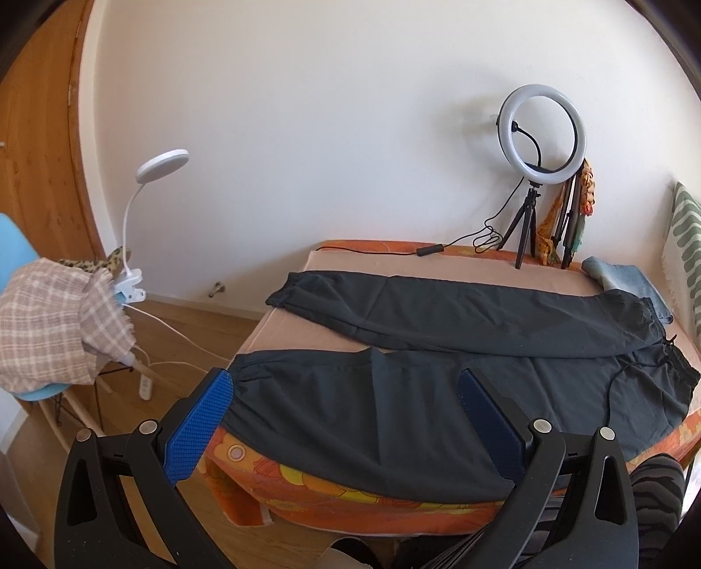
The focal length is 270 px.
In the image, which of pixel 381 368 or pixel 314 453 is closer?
pixel 314 453

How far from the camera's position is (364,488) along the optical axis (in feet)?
0.701

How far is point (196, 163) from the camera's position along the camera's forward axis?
2.455 feet

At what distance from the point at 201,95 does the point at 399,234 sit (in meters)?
0.795

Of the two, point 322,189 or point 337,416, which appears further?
point 322,189

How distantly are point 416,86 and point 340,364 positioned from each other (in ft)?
2.138

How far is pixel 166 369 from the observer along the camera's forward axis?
2.645 feet

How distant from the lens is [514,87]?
1.414ft

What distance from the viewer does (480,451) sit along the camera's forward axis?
0.229 meters

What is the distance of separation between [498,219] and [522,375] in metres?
0.485

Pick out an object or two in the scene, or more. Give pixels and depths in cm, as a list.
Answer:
- pants (438, 350): 36.6 cm

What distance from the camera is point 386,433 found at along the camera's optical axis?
0.870ft

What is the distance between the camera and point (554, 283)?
51.3 cm

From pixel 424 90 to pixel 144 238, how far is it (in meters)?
1.265

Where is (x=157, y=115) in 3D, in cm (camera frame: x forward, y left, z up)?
(66.4, 71.6, 66.2)

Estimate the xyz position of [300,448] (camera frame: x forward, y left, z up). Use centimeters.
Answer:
(25.4, 5.0, -17.3)

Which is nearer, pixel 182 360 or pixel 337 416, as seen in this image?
pixel 337 416

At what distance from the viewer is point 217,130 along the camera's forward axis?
673 mm
